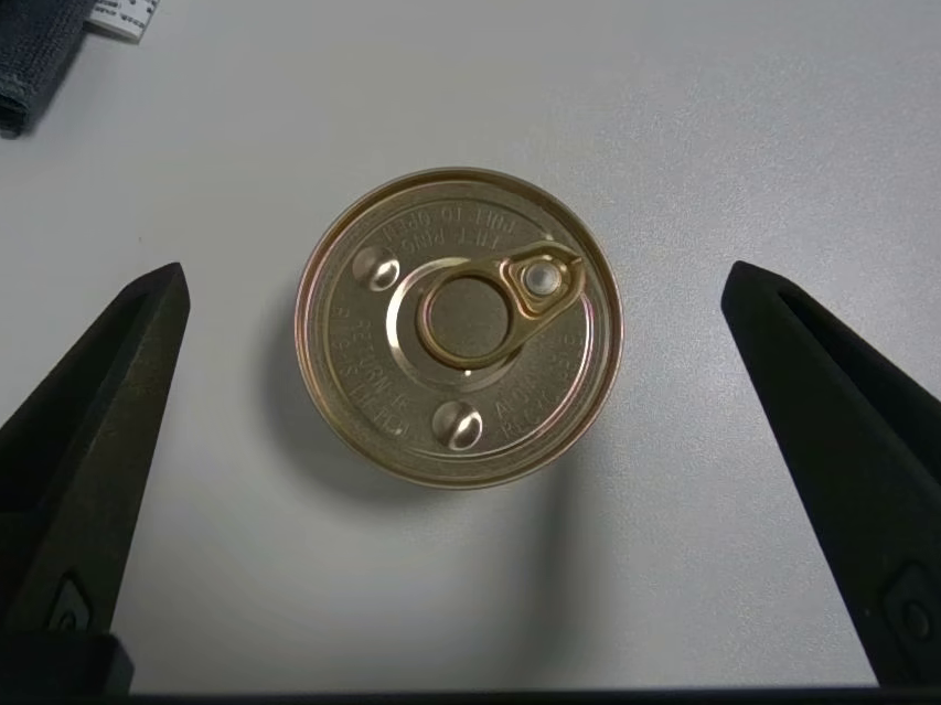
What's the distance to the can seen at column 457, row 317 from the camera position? The depth is 15.0 centimetres.
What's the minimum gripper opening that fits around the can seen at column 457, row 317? Something like 6.8 centimetres.
